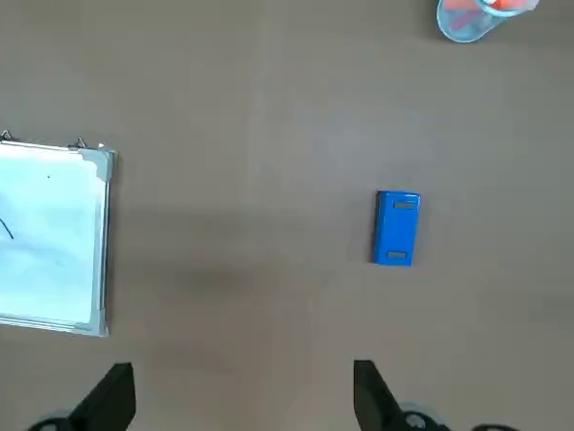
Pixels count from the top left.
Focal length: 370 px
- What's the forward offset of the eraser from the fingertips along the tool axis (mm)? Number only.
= 387
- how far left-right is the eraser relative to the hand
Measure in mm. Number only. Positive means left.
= -196
